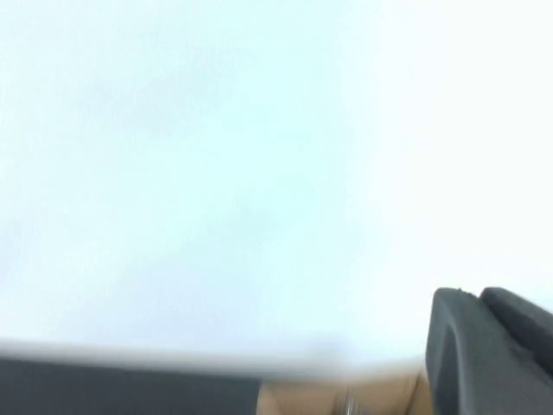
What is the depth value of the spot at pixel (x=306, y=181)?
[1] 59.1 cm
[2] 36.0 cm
1

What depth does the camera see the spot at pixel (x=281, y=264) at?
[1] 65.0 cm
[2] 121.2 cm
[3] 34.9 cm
1

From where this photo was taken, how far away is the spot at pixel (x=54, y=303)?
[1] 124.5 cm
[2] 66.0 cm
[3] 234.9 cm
2

